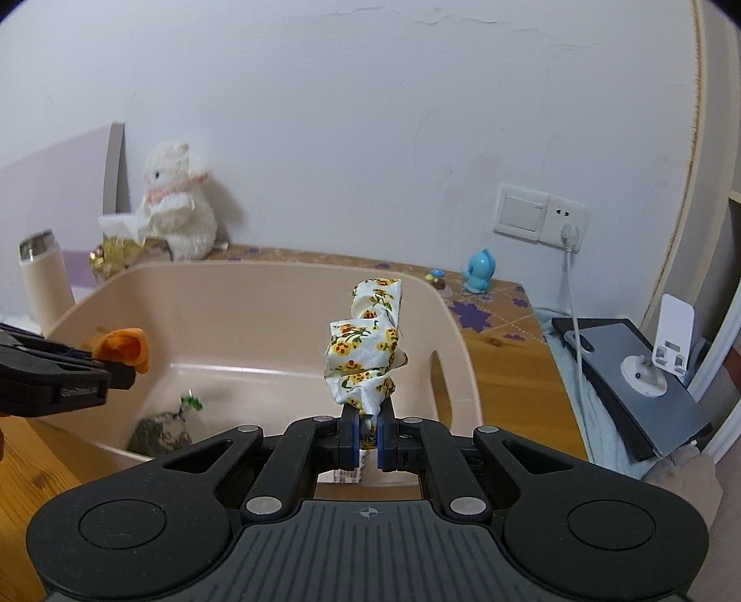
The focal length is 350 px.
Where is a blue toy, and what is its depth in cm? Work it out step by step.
Position in the image: (482, 266)
Edges: (470, 292), (486, 249)
Size in pixels = sqrt((486 - 470)^2 + (292 - 249)^2) = 46 px
Actual size ≈ 7.4 cm
Depth = focal length * actual size / size in pixels = 350 * 7.4 / 46 = 56.3 cm
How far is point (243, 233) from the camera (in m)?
0.637
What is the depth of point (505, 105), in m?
0.440
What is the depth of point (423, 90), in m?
0.452
